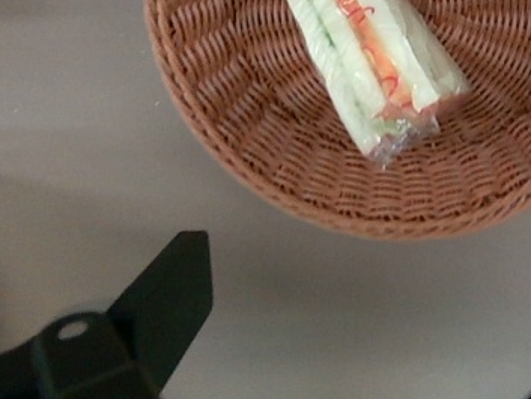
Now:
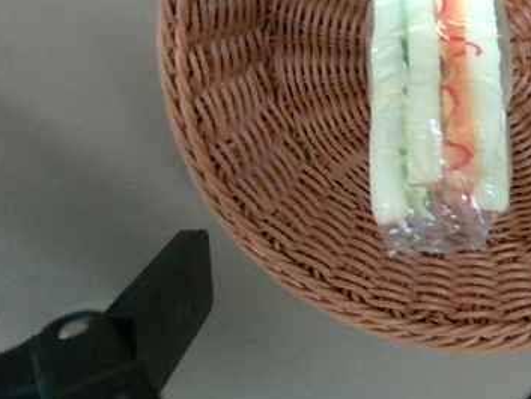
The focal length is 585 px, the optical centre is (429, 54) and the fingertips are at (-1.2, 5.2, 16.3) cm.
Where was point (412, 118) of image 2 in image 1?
[352, 78]
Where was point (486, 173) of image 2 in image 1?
[411, 84]
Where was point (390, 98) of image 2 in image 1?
[334, 73]
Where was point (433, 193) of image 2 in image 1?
[388, 118]
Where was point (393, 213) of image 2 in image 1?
[370, 145]
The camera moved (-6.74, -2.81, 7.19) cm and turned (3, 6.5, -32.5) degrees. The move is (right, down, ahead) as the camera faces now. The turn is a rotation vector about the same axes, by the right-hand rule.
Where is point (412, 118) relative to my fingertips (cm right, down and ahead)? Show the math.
In image 1: (352, 78)
Lens distortion: small
Corrected for the turn = (352, 78) rotated by (-3, -6.5, 32.5) degrees = (277, 43)
Parallax in x = 277 − 412 = -135 px
Pixels from centre = 277 − 429 = -152 px
Depth = (focal length × move right − pixels from centre × move ahead) ÷ parallax = (585 × (-6.74) − (-152) × 7.19) ÷ (-135) = (-3942.9 − (-1092.88)) ÷ (-135) = -2850.02 ÷ (-135) = 21.1 cm
Right of the camera = (x − centre x) × depth ÷ focal length = (412 − 429) × 21.1 ÷ 585 = -0.6 cm
Down from the camera = (y − centre y) × depth ÷ focal length = (118 − 54) × 21.1 ÷ 585 = 2.3 cm
From the fingertips = (right, down, depth) − fingertips = (-0.6, 2.3, 21.1) − (-1.2, 5.2, 16.3) = (0.6, -2.9, 4.8) cm
Between the fingers? no
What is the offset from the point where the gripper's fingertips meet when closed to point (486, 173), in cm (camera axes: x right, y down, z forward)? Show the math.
In image 1: (411, 84)
Lens distortion: small
Corrected for the turn = (411, 84) rotated by (-3, -6.5, 32.5) degrees = (325, 81)
Parallax in x = 325 − 486 = -161 px
Pixels from centre = 325 − 429 = -104 px
Depth = (focal length × move right − pixels from centre × move ahead) ÷ parallax = (585 × (-6.74) − (-104) × 7.19) ÷ (-161) = (-3942.9 − (-747.76)) ÷ (-161) = -3195.14 ÷ (-161) = 19.8 cm
Right of the camera = (x − centre x) × depth ÷ focal length = (486 − 429) × 19.8 ÷ 585 = 1.9 cm
Down from the camera = (y − centre y) × depth ÷ focal length = (173 − 54) × 19.8 ÷ 585 = 4.0 cm
From the fingertips = (right, down, depth) − fingertips = (1.9, 4.0, 19.8) − (-1.2, 5.2, 16.3) = (3.1, -1.2, 3.5) cm
Between the fingers? no
